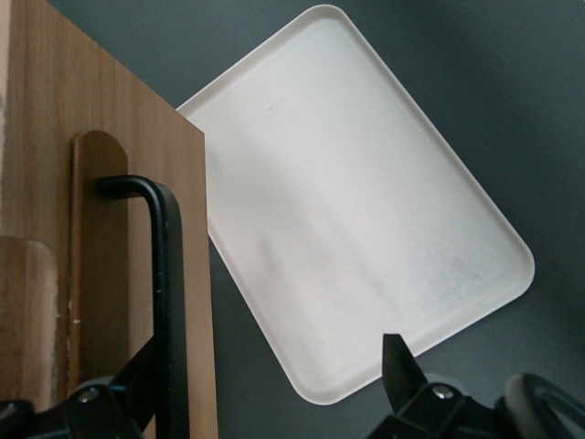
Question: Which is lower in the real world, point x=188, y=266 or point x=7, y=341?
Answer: point x=188, y=266

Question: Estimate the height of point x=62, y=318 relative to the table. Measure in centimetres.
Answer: 27.9

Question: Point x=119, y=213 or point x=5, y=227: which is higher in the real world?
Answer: point x=5, y=227

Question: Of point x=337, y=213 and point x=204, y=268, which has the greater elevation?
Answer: point x=204, y=268

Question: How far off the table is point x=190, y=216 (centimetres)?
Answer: 17.7

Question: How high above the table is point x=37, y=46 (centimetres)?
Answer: 28.2

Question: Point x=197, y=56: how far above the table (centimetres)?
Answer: 0.0

